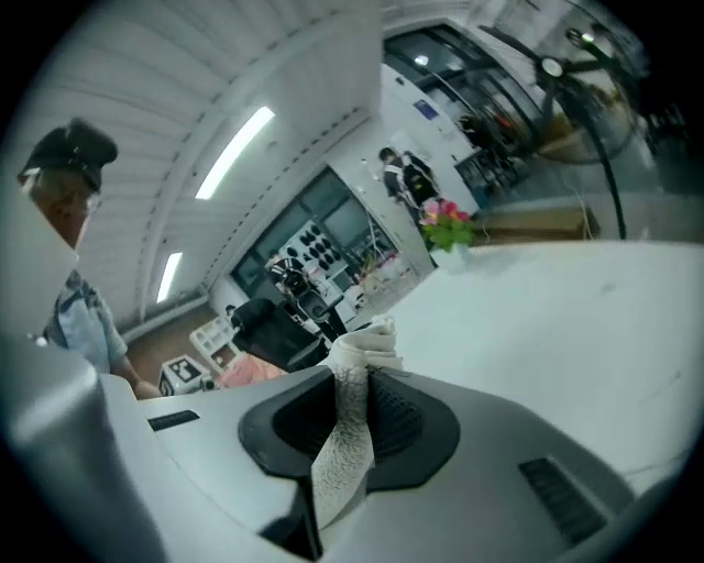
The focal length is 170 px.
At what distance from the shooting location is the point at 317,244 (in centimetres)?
333.0

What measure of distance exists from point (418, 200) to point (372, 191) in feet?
3.316

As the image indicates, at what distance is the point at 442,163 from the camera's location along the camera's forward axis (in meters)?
1.989

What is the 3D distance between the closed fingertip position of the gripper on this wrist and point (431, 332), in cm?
20.8

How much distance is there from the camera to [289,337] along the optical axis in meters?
1.102

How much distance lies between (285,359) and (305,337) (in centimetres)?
26.8

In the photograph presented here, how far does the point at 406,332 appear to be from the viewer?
30.7 centimetres

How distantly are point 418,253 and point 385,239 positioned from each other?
85.7cm

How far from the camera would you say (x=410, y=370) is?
22.2cm

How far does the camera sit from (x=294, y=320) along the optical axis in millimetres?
1251

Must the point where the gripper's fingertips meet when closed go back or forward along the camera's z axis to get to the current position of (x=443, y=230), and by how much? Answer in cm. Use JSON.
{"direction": "forward", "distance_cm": 18.9}

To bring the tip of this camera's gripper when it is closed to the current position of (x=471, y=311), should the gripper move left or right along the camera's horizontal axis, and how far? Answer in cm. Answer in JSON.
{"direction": "right", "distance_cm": 19.4}

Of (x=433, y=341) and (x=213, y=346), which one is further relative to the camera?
(x=213, y=346)

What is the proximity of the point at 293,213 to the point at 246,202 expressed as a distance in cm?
94.9

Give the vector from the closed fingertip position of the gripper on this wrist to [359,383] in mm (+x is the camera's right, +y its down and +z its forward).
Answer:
(11, 8, -11)

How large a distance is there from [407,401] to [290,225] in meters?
3.726

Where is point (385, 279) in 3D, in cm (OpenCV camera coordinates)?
(54.3, -8.7, 272.6)

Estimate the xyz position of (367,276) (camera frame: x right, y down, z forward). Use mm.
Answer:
(255, -144, 2782)

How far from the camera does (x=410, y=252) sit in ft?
8.094

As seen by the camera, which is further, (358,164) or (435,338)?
(358,164)

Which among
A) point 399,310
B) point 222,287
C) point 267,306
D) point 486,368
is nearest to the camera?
point 486,368

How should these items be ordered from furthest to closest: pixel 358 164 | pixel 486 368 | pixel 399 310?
pixel 358 164 > pixel 399 310 > pixel 486 368

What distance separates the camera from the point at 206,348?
9.751ft

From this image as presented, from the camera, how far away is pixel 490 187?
7.297 feet

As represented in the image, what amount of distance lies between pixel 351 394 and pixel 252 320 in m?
1.074

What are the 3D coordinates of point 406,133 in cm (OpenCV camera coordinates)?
(91.0, -257.7, 217.2)

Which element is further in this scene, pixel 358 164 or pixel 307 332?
pixel 358 164
